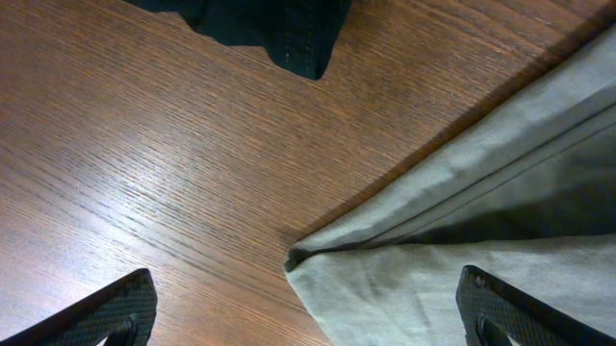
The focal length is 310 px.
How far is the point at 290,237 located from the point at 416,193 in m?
0.067

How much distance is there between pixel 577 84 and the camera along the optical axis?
111 millimetres

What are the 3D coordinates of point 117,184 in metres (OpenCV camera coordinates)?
(-0.105, 0.006, 0.170)

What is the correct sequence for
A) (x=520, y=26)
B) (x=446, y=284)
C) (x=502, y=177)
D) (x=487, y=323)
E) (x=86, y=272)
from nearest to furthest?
(x=487, y=323) → (x=520, y=26) → (x=502, y=177) → (x=446, y=284) → (x=86, y=272)

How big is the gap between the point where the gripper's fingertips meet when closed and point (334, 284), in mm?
79

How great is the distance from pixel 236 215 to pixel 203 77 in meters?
0.070

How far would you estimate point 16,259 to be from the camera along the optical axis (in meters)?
0.213

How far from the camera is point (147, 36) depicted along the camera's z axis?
0.438 ft

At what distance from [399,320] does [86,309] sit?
0.151 meters

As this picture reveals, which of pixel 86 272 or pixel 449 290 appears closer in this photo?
pixel 449 290

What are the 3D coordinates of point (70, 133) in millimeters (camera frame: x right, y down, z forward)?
(-125, -21, 162)

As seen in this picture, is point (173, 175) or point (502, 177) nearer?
point (502, 177)

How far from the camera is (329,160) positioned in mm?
141

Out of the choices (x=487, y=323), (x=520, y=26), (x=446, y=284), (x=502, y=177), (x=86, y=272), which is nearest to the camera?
(x=487, y=323)

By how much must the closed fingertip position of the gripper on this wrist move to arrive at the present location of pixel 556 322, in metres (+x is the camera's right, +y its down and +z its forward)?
(0.050, -0.004, -0.034)

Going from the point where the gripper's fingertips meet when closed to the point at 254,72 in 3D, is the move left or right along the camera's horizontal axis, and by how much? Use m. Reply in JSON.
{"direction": "left", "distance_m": 0.022}

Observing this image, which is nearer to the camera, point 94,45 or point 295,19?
point 295,19

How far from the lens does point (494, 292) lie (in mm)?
77

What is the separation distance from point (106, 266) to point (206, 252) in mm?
77

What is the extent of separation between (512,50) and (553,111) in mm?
29

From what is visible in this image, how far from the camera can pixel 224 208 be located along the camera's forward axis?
16.3cm

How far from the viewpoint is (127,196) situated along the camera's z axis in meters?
0.172

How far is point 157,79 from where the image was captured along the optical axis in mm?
141

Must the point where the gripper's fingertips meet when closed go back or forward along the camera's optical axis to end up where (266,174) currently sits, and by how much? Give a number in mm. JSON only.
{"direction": "forward", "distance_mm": 55}

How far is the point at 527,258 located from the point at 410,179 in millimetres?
64

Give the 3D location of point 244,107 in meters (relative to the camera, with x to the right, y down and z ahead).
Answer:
(-0.029, -0.030, 0.139)

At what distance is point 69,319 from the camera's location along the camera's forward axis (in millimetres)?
64
